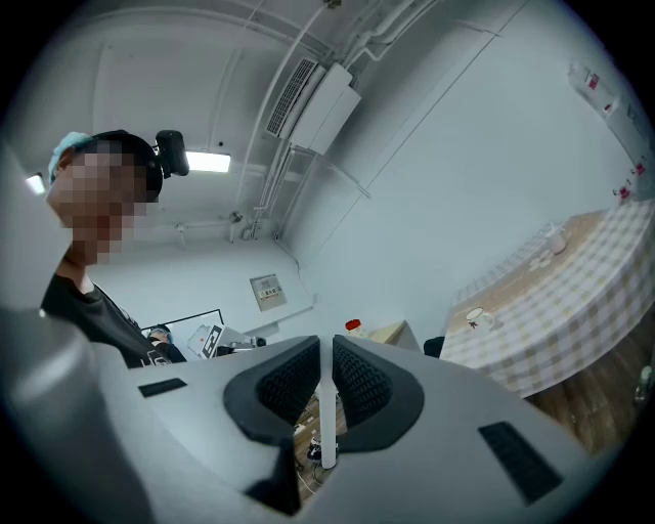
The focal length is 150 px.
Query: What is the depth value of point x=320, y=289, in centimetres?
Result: 246.3cm.
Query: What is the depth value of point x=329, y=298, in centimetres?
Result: 236.0cm.
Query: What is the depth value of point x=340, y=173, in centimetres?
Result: 181.1cm.
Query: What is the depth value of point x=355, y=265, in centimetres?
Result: 192.3cm.
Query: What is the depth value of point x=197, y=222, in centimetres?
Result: 187.0cm.
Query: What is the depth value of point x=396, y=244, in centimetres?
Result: 151.4cm.
